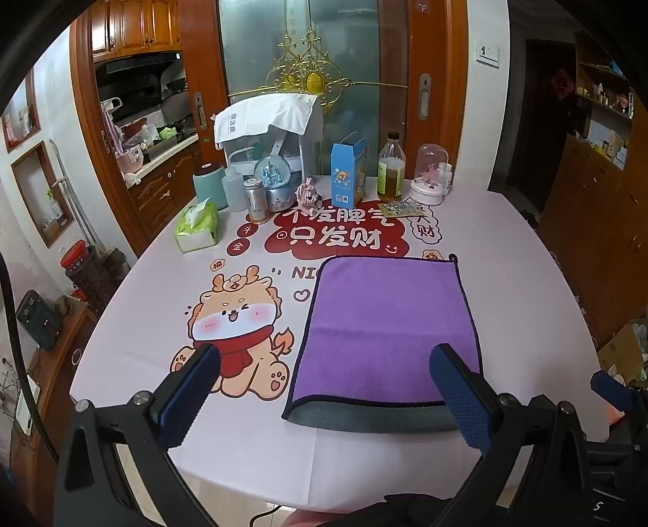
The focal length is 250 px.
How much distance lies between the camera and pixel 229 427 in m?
0.287

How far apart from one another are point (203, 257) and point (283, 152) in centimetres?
37.4

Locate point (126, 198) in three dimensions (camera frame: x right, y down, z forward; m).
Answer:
(-1.108, -0.429, 1.033)

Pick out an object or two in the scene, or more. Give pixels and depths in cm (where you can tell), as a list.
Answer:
- frosted glass door [300, 49]
- glass dome [431, 174]
- white cloth [267, 118]: 55.5 cm
- snow globe [278, 178]: 61.7 cm
- teal canister [209, 185]: 62.6 cm
- blue carton [348, 178]: 58.8 cm

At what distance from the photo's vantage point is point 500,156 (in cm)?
242.1

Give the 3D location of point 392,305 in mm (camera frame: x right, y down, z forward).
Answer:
(122, 52, 420)

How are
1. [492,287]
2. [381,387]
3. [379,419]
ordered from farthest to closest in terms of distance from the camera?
[492,287], [381,387], [379,419]

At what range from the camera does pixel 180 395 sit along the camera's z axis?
2.86 inches

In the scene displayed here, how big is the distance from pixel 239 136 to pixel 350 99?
0.382m

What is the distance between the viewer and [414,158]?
0.759 m

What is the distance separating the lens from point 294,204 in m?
0.683

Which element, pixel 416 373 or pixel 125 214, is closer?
pixel 416 373

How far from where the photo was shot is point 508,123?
2089 millimetres

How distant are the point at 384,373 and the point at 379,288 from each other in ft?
0.538

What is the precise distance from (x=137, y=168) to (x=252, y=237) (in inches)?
50.93

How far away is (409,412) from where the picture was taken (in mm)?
284

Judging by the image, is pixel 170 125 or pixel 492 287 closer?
pixel 492 287

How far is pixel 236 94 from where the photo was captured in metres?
0.658
